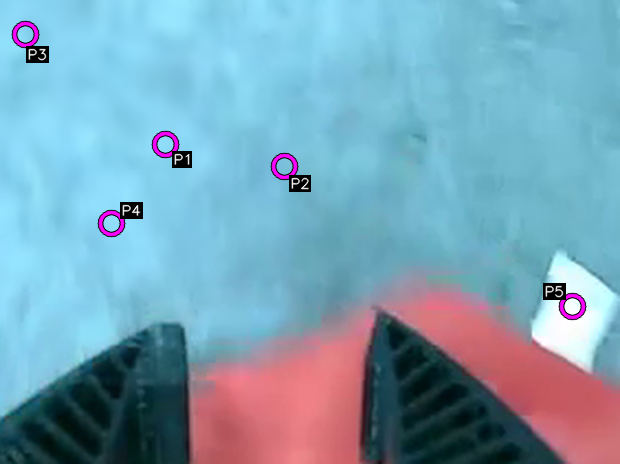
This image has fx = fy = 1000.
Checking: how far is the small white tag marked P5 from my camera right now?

Approximately 7.0 inches

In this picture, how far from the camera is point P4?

Approximately 6.3 inches

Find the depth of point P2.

Approximately 6.5 inches

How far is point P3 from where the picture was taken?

Approximately 6.1 inches

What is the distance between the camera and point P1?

Approximately 6.3 inches

